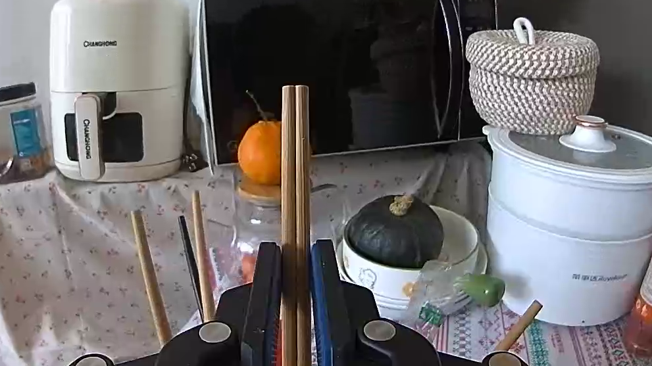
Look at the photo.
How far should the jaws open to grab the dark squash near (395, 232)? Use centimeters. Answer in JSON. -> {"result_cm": 10}
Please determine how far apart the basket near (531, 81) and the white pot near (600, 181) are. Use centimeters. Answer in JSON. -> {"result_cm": 14}
